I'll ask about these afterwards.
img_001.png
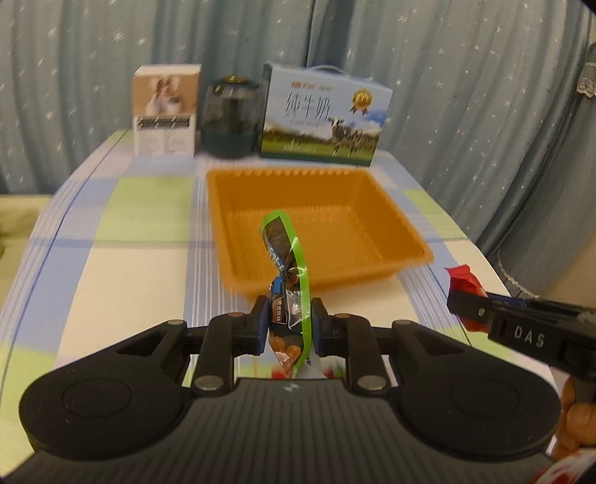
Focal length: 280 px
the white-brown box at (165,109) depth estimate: 463 millimetres.
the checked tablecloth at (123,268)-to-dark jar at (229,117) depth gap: 196 millimetres.
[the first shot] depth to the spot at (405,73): 672 millimetres.
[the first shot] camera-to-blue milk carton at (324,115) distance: 544 millimetres.
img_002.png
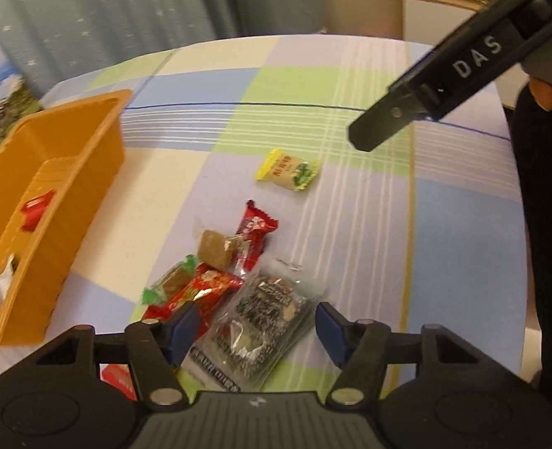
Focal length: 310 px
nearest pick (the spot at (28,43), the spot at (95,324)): The spot at (95,324).
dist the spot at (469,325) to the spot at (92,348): 183 millimetres.
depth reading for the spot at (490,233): 175 millimetres.
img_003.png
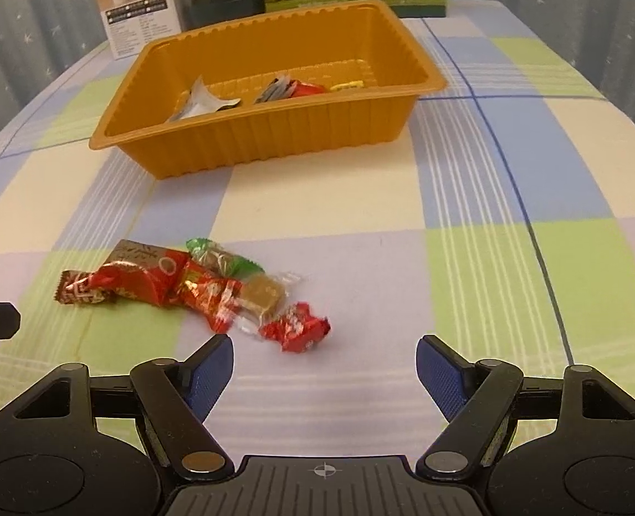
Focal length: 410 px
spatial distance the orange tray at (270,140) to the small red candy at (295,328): 164 millimetres.
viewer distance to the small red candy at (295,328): 203 millimetres.
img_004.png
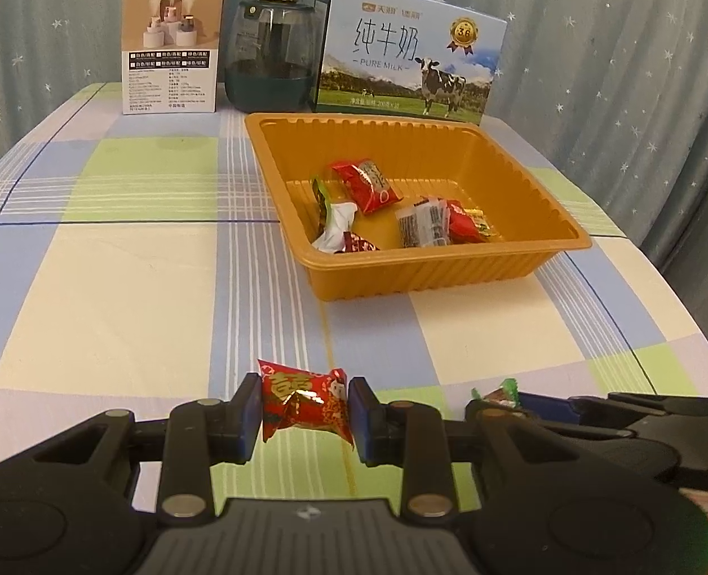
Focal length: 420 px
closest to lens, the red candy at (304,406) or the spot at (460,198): The red candy at (304,406).
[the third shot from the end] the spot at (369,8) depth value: 1110 millimetres.
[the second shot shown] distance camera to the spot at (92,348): 73 millimetres.
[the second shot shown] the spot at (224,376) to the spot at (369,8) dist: 1503 millimetres.
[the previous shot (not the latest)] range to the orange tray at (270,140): 307 millimetres.
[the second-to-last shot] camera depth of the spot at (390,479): 54 millimetres.
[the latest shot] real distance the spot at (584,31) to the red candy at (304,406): 972 millimetres.
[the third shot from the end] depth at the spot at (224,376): 142 millimetres.
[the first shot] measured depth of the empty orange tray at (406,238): 373 millimetres.
